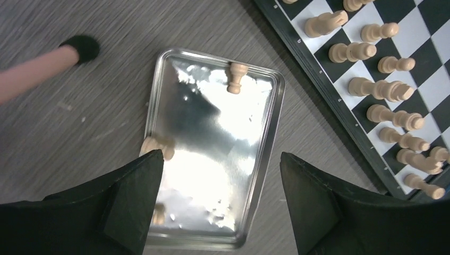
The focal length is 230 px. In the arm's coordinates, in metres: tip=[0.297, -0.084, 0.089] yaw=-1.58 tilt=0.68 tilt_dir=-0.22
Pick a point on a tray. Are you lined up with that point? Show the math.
Tray: pixel (214, 124)
Going straight down, the gripper lands at: (207, 130)
Error right in the picture: about 0.007 m
Error up in the picture: about 0.006 m
Picture right, in the arm's axes = (cos(yaw), sin(yaw)) = (cos(-1.58), sin(-1.58)) = (-0.009, -1.000)
Picture up, in the arm's axes = (-sin(yaw), cos(yaw)) = (1.000, -0.009)
Move = error right * picture right + error up * picture up = 0.007 * (-0.009, -1.000) + 0.006 * (1.000, -0.009) = (0.006, -0.007) m
New position = tip + move = (0.297, -0.084) + (0.006, -0.007) = (0.303, -0.091) m
Distance to move = sqrt(0.006^2 + (-0.007)^2) = 0.009 m
Lined up (within 0.02 m)? 0.009 < 0.02, so yes
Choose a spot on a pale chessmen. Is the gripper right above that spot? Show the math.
Pale chessmen: pixel (323, 23)
Going straight down, the gripper lands at: (207, 130)
Error right in the picture: about 0.084 m
Error up in the picture: about 0.091 m
Picture right, in the arm's axes = (cos(yaw), sin(yaw)) = (cos(-1.58), sin(-1.58)) = (-0.009, -1.000)
Picture up, in the arm's axes = (-sin(yaw), cos(yaw)) = (1.000, -0.009)
Move = error right * picture right + error up * picture up = 0.084 * (-0.009, -1.000) + 0.091 * (1.000, -0.009) = (0.090, -0.085) m
New position = tip + move = (0.297, -0.084) + (0.090, -0.085) = (0.387, -0.169) m
Distance to move = sqrt(0.090^2 + (-0.085)^2) = 0.124 m
Lined up (within 0.02 m)? 0.124 >= 0.02, so no
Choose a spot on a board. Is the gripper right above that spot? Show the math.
Board: pixel (421, 16)
Going straight down, the gripper lands at: (207, 130)
Error right in the picture: about 0.203 m
Error up in the picture: about 0.109 m
Picture right, in the arm's axes = (cos(yaw), sin(yaw)) = (cos(-1.58), sin(-1.58)) = (-0.009, -1.000)
Picture up, in the arm's axes = (-sin(yaw), cos(yaw)) = (1.000, -0.009)
Move = error right * picture right + error up * picture up = 0.203 * (-0.009, -1.000) + 0.109 * (1.000, -0.009) = (0.107, -0.204) m
New position = tip + move = (0.297, -0.084) + (0.107, -0.204) = (0.404, -0.288) m
Distance to move = sqrt(0.107^2 + (-0.204)^2) = 0.230 m
Lined up (within 0.02 m)? 0.230 >= 0.02, so no
